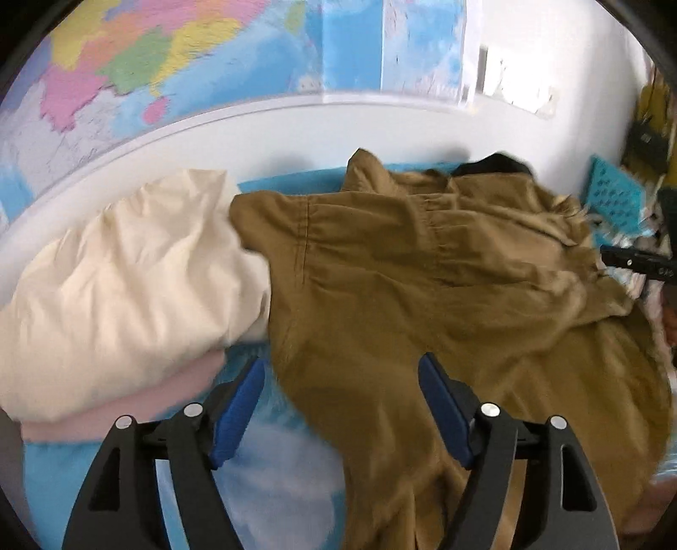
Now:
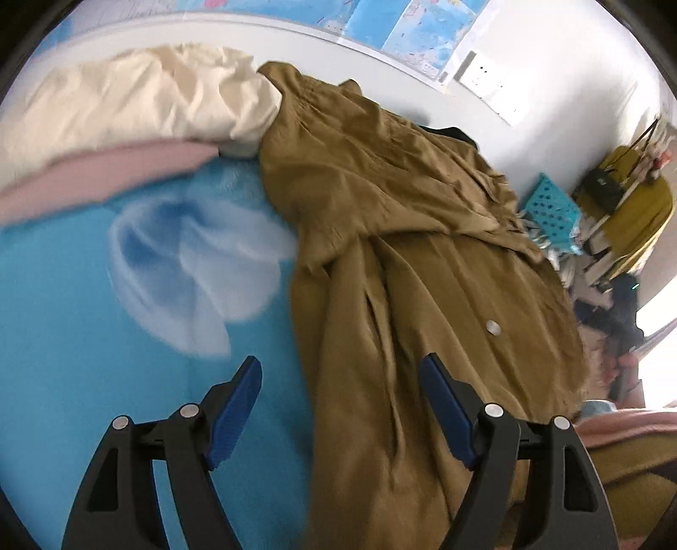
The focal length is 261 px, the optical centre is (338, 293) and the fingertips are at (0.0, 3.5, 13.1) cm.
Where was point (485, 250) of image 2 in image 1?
[572, 340]
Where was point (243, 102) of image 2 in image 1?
[220, 297]
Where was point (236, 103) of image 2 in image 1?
[212, 303]
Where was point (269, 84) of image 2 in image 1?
[243, 256]
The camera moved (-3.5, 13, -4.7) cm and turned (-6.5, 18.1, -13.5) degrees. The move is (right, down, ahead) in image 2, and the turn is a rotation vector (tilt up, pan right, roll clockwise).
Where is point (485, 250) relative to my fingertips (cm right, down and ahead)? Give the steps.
In image 1: (572, 340)
Lens distortion: too large to triangulate
Depth ~ 28.2 cm
Right of the camera ~ 18.0 cm
Down from the camera ~ -5.3 cm
Offset = (right, down, depth) - fingertips = (18.0, -5.3, 28.2) - (0.0, 3.5, 13.1) = (18.0, -8.8, 15.1) cm
Is that point where the fingertips would close? no
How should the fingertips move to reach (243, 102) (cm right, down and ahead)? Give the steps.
In image 1: (220, 297)
Lens distortion: too large to triangulate
Depth ~ 17.1 cm
Right of the camera ~ -8.3 cm
Down from the camera ~ -16.6 cm
Offset = (right, down, depth) - fingertips = (-8.3, -16.6, 17.1) - (0.0, 3.5, 13.1) = (-8.3, -20.1, 4.0) cm
Is that point where the fingertips would close? no
